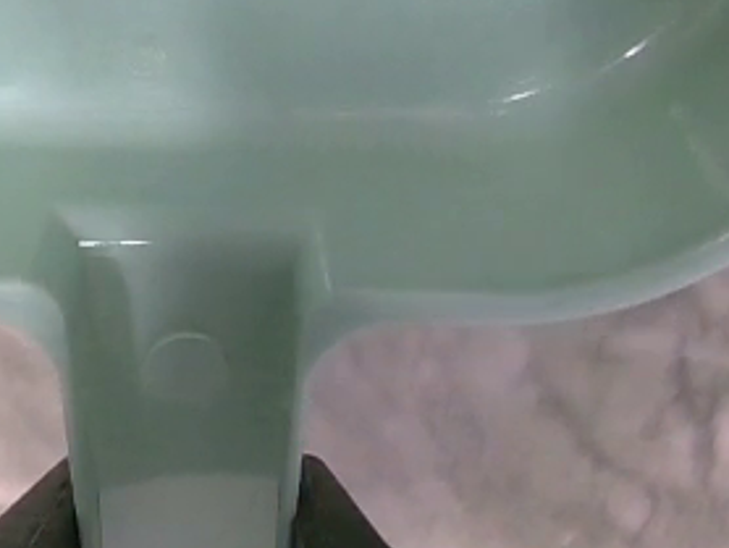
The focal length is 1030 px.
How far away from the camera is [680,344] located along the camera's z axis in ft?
0.54

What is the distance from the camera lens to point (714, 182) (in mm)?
115

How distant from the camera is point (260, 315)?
0.358ft

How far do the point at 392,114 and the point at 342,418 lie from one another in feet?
0.20

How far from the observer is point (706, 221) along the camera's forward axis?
0.11 m

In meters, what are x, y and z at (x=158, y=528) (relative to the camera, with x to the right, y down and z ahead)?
(-0.023, 0.029, 0.113)

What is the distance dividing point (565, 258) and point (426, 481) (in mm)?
83

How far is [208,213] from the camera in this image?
114 mm

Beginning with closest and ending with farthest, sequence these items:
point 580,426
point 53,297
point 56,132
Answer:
point 53,297
point 56,132
point 580,426

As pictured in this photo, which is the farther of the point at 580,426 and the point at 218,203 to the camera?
the point at 580,426

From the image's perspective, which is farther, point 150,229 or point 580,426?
point 580,426

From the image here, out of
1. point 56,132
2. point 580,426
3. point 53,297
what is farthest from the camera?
point 580,426

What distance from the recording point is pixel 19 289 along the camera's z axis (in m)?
0.10

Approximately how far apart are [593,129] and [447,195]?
19 millimetres

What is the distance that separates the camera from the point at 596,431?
0.18 m

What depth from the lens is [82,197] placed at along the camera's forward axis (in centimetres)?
11.7

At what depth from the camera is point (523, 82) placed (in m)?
0.13

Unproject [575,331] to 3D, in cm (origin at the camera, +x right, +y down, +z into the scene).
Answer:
(3.2, 0.9, 16.4)

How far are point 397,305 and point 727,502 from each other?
11.1 centimetres

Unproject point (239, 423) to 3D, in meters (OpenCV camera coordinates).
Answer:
(-0.014, 0.016, 0.112)

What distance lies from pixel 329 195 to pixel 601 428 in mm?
78

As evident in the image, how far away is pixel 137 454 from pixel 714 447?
110 millimetres

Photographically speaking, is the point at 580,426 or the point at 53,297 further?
the point at 580,426
